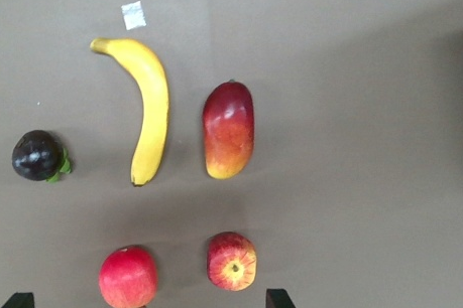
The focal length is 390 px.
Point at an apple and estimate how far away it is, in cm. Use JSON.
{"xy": [232, 261], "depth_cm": 48.7}
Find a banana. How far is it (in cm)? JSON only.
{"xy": [151, 108], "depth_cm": 47.3}
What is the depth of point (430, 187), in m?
0.541
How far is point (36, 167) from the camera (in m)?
0.463
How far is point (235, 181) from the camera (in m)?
0.529
